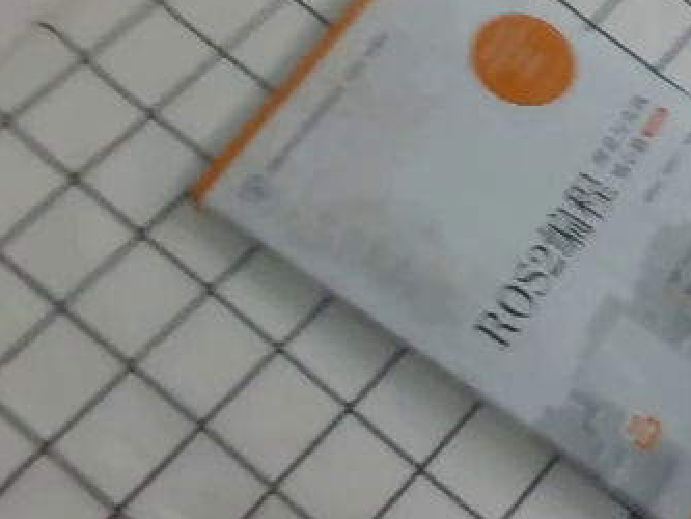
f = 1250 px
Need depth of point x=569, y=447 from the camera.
55.5cm
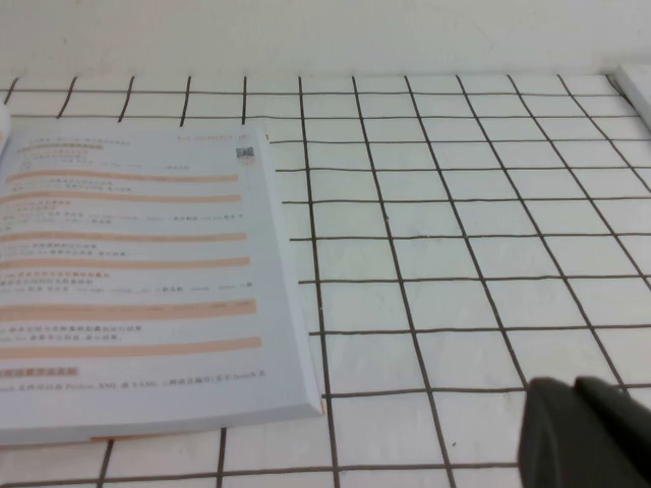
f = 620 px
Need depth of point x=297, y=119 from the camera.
50.8cm
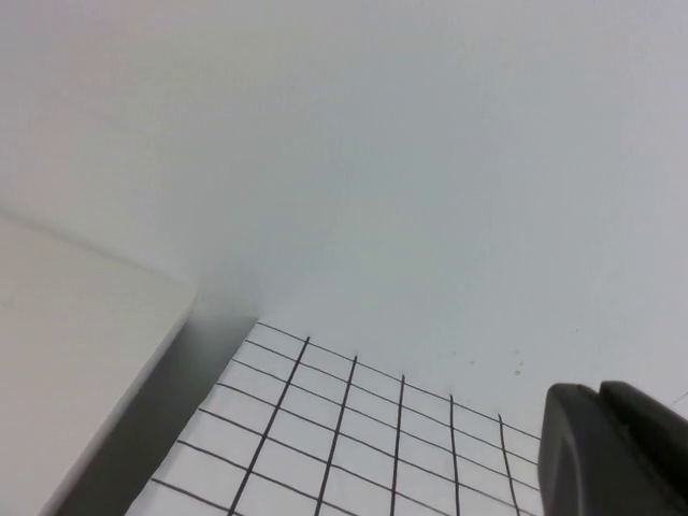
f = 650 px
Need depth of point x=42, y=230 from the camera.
57.6cm
